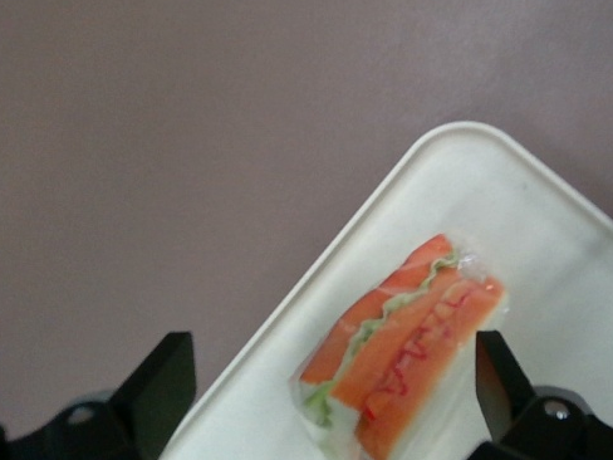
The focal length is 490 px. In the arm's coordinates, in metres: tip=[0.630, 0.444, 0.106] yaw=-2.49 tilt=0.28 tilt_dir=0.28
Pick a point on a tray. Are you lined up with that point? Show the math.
Tray: at (603, 323)
Where the gripper would land: (383, 288)
Error right in the picture ≈ 0.099 m
Error up in the picture ≈ -0.029 m
Picture right, in the arm's axes = (cos(yaw), sin(yaw)) = (cos(-2.49), sin(-2.49)) = (-0.795, -0.606)
Picture up, in the arm's axes = (-sin(yaw), cos(yaw)) = (0.606, -0.795)
Move = error right × picture right + error up × picture up = 0.099 × (-0.795, -0.606) + (-0.029) × (0.606, -0.795) = (-0.096, -0.037) m
Goal = tip + move = (0.630, 0.444) + (-0.096, -0.037) = (0.534, 0.407) m
Length of the move = √((-0.096)² + (-0.037)²) = 0.103 m
Lined up (within 0.02 m)? 0.103 ≥ 0.02, so no
